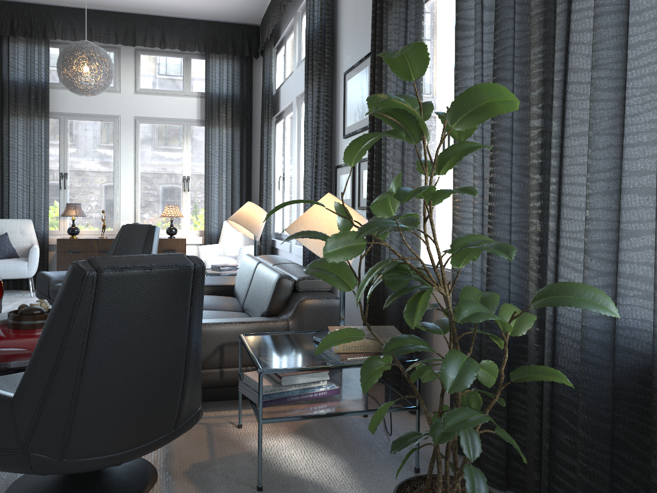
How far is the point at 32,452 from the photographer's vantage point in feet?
4.97

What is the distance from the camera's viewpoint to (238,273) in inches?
162

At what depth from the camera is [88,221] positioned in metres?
6.88

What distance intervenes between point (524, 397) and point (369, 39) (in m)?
2.44

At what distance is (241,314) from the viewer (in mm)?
3285

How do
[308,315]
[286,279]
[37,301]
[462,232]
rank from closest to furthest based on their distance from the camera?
[462,232], [308,315], [286,279], [37,301]

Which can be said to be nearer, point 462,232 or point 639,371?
point 639,371

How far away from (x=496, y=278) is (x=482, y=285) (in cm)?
15

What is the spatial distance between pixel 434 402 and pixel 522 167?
129 cm

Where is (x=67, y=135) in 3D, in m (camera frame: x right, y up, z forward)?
(-3.11, 1.05, 6.77)

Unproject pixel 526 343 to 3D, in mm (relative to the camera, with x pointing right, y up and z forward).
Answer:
(652, -393, 1872)

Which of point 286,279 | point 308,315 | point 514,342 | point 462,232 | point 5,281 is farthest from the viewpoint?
point 5,281

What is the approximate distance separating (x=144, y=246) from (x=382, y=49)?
277cm

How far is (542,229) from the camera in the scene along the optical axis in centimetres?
172

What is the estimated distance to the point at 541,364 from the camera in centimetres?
172

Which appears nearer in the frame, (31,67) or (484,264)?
(484,264)

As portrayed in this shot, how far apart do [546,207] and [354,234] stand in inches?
26.2

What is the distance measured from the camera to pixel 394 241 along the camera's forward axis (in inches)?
109

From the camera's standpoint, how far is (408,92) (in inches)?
108

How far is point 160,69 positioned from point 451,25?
5242mm

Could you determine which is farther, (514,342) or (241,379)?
(241,379)

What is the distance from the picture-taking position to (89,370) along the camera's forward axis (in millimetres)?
1503

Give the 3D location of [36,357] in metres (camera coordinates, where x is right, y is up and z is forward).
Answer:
(-0.77, -0.35, 1.50)
